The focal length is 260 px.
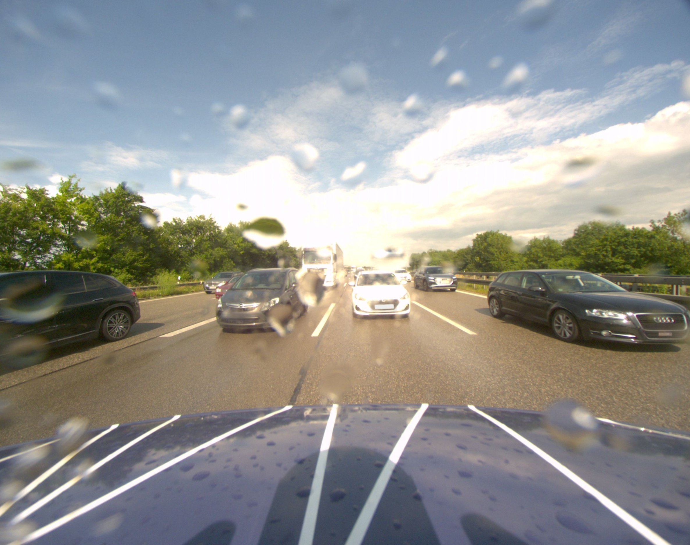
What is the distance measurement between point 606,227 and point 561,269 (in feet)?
31.8

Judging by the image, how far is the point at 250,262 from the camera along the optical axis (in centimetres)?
4421

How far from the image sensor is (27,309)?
459cm

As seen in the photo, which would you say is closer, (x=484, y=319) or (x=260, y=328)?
(x=260, y=328)

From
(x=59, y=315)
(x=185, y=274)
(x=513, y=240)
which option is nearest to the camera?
(x=59, y=315)

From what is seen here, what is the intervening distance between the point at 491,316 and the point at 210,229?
34.1m

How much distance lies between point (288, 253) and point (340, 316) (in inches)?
2174

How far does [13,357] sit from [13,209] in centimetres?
1673

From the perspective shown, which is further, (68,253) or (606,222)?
(606,222)

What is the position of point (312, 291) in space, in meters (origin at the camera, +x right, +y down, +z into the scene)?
(-2.54, 1.42, 20.20)

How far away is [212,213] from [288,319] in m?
32.0

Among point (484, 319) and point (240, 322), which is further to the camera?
point (484, 319)

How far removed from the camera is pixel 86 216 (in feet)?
57.6

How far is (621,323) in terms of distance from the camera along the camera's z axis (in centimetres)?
485

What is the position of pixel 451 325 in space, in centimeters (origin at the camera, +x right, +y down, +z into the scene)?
(290, 146, 741)

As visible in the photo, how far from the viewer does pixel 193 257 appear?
32469mm

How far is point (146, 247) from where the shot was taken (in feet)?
71.1

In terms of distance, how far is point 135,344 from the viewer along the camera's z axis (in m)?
6.16

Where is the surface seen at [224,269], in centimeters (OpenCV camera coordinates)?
(-1576, -45, 3375)

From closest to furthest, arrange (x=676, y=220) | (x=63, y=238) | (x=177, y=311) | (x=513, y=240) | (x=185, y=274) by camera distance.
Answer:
(x=177, y=311)
(x=63, y=238)
(x=185, y=274)
(x=676, y=220)
(x=513, y=240)

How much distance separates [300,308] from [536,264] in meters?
53.5

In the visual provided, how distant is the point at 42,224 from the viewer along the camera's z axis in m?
15.7

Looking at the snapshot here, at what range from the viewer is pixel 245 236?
134ft
